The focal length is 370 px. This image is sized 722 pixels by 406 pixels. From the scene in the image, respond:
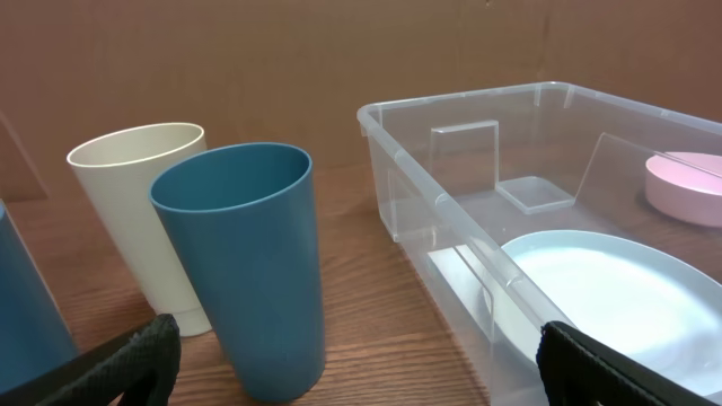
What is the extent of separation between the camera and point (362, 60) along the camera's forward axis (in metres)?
0.55

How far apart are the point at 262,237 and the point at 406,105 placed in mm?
304

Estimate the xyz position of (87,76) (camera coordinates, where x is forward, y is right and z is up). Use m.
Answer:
(0.518, -0.393, 0.183)

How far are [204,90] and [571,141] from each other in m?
0.52

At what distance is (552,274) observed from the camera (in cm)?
32.0

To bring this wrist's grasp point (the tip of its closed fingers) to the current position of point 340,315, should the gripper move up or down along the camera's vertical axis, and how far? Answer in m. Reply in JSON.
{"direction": "down", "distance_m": 0.066}

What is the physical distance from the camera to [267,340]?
0.22 meters

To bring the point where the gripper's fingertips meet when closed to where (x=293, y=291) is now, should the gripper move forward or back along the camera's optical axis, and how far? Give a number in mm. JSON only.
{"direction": "forward", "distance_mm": 117}

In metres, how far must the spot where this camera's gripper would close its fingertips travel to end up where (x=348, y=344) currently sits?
0.22

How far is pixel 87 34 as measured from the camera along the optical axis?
493mm

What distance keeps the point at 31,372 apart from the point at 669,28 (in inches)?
34.13

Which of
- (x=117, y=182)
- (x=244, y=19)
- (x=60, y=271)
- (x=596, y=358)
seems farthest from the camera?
(x=244, y=19)

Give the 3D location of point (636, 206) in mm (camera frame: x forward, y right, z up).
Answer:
(379, 286, -3)

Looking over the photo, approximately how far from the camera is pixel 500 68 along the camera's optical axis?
0.58 metres

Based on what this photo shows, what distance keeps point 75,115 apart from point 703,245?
77.8cm

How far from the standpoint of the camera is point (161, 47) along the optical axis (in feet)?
1.68

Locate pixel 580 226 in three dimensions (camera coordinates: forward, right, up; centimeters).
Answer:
(42.2, 25.2, -2.5)

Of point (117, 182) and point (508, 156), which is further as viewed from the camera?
point (508, 156)

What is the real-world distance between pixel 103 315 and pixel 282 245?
0.900 feet

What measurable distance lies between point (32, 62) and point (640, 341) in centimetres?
76.0

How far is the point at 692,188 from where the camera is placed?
315 millimetres

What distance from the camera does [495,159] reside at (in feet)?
1.58

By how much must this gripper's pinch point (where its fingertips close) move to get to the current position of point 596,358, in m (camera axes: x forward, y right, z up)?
(-0.022, 0.048, 0.003)

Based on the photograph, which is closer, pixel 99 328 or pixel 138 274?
pixel 138 274

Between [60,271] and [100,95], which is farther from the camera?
[100,95]

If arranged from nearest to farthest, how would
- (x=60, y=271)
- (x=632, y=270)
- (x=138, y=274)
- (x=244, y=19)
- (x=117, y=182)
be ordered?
(x=117, y=182)
(x=138, y=274)
(x=632, y=270)
(x=60, y=271)
(x=244, y=19)

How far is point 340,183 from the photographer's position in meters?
0.57
